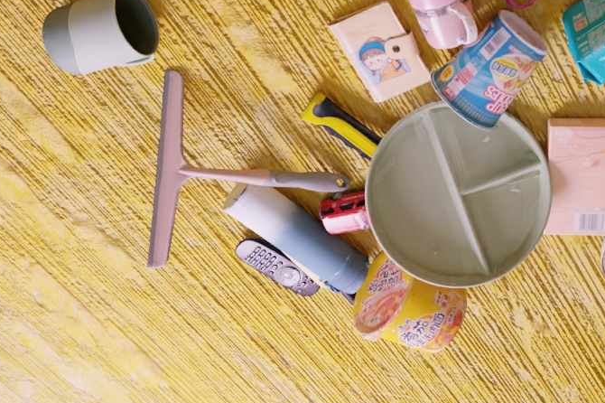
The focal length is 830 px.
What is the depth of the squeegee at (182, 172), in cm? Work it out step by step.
Edge pixels: (154, 181), (350, 181)
Real size across the line of sight ≈ 24.7 cm
Size in the image = 350 - 154 = 196 px
Distance from the camera = focal length · real size / size in the image = 830 · 24.7 / 196 = 104.6 cm
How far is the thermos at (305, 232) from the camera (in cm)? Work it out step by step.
Edge pixels: (233, 189), (361, 284)
Real size across the line of sight ≈ 21.7 cm
Size in the image = √((361 - 233)² + (284 - 189)²) = 159 px
Distance from the camera = focal length · real size / size in the image = 830 · 21.7 / 159 = 113.3 cm
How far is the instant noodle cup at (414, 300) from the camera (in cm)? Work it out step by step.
Edge pixels: (359, 289), (456, 334)
Real size across the line of sight ≈ 14.9 cm
Size in the image = √((456 - 359)² + (334 - 289)²) = 107 px
Distance from the camera = focal length · real size / size in the image = 830 · 14.9 / 107 = 115.6 cm
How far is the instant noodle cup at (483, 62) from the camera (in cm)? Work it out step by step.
Edge pixels: (453, 110), (534, 30)
Real size across the line of sight ≈ 12.9 cm
Size in the image = √((534 - 453)² + (110 - 30)²) = 114 px
Distance from the camera = focal length · real size / size in the image = 830 · 12.9 / 114 = 93.9 cm
